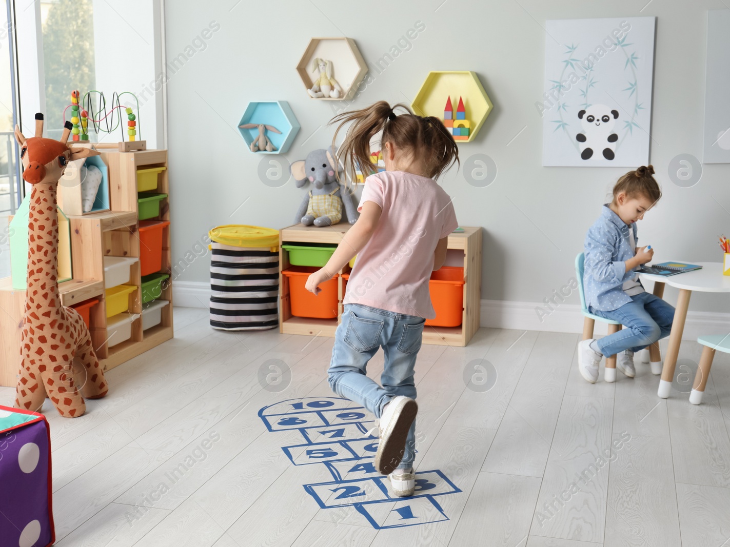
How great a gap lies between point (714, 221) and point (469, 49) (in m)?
1.46

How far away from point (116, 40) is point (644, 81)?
9.22 ft

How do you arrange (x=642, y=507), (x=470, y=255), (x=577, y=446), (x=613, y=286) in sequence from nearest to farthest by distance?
(x=642, y=507) < (x=577, y=446) < (x=613, y=286) < (x=470, y=255)

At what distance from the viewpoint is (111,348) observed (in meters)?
3.25

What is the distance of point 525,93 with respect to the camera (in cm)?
364

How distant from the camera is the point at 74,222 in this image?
3.04m

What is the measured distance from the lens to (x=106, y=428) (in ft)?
8.12

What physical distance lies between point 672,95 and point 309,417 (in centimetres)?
231

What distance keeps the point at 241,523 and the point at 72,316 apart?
1.15 meters

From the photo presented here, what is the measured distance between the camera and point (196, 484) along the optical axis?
2071 mm

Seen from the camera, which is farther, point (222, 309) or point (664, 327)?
point (222, 309)

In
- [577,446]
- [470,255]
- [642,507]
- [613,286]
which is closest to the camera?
[642,507]

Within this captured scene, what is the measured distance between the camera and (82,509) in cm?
193

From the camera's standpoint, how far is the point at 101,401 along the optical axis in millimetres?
2736

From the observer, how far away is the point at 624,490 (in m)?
2.02

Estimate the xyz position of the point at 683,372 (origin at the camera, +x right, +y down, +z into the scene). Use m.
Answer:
(1.35, 0.42, 3.09)

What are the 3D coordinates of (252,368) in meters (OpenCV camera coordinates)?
(-0.49, 0.41, 3.17)

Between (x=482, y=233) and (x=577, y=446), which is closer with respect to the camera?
(x=577, y=446)

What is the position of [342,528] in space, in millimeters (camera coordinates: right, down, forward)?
(-55, 637, 1833)

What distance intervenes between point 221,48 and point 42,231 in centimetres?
189

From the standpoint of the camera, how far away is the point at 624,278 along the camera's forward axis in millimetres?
2969

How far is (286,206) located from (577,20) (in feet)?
5.83

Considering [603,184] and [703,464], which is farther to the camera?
[603,184]
